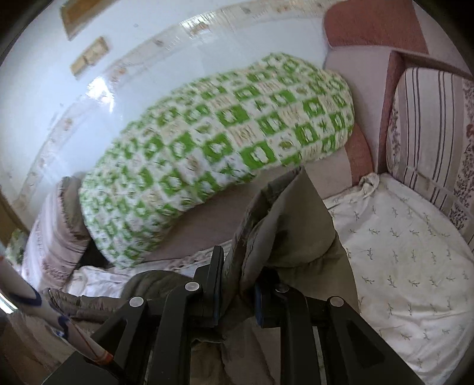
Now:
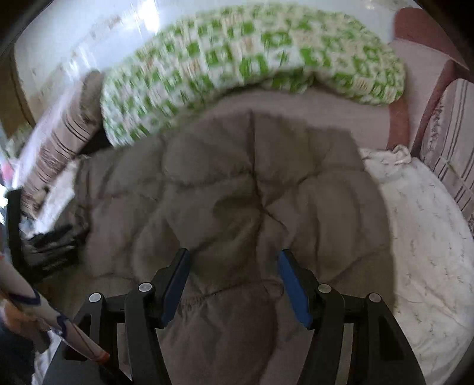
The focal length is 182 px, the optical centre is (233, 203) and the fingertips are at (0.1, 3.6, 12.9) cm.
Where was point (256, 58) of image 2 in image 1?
[204, 176]
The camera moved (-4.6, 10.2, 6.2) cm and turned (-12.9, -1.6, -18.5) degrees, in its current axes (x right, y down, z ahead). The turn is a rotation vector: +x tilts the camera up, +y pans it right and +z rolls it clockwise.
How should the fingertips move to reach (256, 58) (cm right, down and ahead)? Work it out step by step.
In image 1: (204, 176)
Lens distortion: too large to triangulate
Depth ≈ 20.5 cm
Right of the camera ≈ 3.3 cm
Down from the camera ≈ -21.6 cm
Offset = (right, down, depth) - fingertips = (3.3, -21.6, 20.5) - (0.1, 3.6, 12.9) = (3.2, -25.2, 7.6) cm
Between the fingers? no
